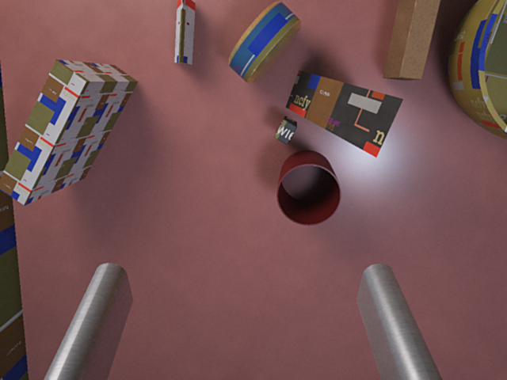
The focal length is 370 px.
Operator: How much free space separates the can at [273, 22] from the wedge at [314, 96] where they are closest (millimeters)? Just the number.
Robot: 28
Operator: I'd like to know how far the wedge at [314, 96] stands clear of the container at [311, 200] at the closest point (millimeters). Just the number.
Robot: 38
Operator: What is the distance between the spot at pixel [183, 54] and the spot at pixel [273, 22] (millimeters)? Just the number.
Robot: 114
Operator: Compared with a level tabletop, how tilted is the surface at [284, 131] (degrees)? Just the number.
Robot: 0
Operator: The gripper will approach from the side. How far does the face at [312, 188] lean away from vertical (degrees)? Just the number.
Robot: 90
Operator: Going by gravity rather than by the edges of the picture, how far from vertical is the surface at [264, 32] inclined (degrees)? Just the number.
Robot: 80
